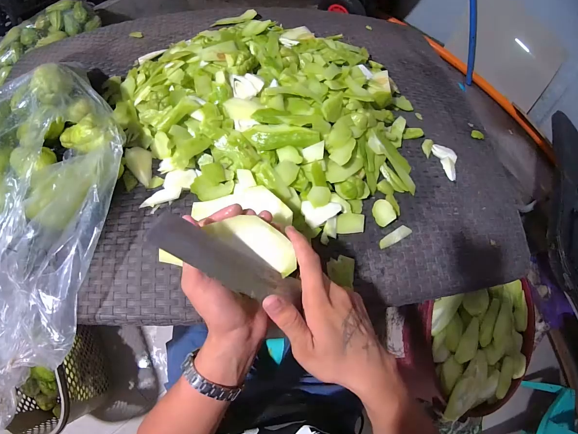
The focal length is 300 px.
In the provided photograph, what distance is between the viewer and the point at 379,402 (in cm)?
25.7

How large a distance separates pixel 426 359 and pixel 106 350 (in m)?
1.023

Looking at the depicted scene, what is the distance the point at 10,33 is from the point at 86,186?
1094mm

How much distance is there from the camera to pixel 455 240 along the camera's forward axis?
17.49 inches

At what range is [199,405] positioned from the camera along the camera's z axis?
25.6 centimetres

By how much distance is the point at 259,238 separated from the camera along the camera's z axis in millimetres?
291

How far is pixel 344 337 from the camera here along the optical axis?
26.0 centimetres

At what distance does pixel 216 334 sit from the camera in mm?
257

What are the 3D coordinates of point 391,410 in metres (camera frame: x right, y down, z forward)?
(0.120, 0.196, 0.257)

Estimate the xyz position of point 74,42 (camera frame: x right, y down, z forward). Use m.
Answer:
(-0.507, -0.470, 0.524)

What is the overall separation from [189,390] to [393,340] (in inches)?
24.05

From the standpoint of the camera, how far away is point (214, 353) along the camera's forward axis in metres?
0.259

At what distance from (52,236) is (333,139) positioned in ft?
1.339

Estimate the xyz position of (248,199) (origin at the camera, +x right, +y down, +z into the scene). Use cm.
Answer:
(-5.1, -2.2, 37.7)

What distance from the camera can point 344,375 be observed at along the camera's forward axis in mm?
257

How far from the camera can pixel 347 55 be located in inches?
21.13

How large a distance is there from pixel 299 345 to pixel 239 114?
13.30 inches

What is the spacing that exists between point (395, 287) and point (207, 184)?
0.301 meters
